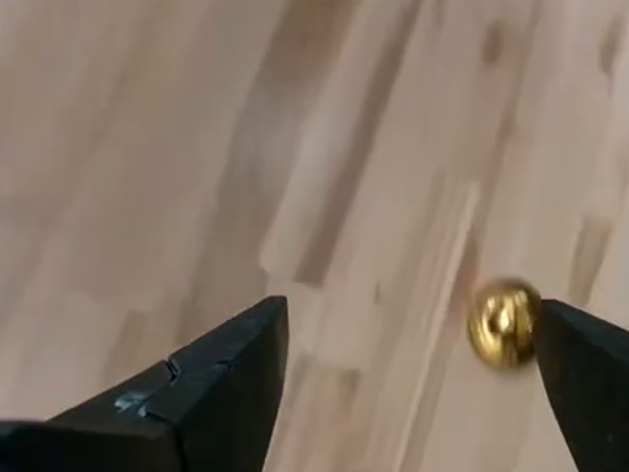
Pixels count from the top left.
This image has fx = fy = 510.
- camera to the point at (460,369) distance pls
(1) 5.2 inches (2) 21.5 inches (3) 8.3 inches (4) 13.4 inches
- 4
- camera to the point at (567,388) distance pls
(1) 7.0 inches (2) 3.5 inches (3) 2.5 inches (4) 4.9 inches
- 2
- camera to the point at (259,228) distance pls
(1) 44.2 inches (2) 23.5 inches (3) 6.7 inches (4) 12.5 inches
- 4
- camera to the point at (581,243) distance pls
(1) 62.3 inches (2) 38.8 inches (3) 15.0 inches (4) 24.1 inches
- 3
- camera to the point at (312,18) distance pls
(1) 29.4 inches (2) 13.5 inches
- 2
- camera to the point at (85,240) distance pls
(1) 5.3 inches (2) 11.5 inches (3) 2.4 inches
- 2
